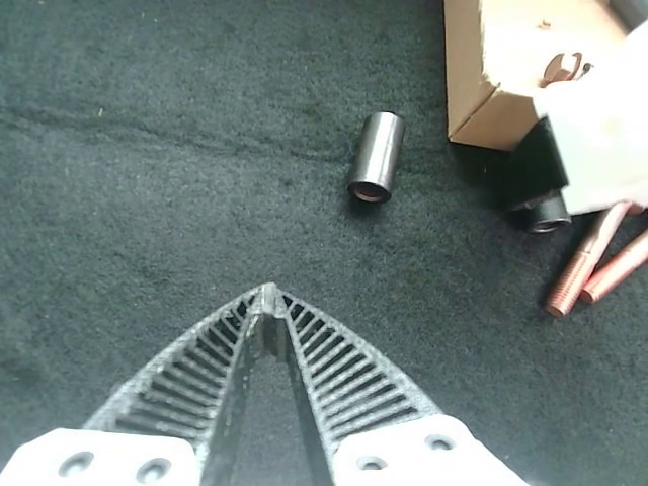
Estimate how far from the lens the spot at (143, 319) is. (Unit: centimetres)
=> Approximately 16.3cm.
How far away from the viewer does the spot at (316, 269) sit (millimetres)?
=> Approximately 183mm.
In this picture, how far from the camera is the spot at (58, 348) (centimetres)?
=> Approximately 15.5cm.
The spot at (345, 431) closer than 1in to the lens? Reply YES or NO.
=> NO.
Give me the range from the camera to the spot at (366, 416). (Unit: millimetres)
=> Approximately 86mm.
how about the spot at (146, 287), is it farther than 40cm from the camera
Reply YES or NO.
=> NO.
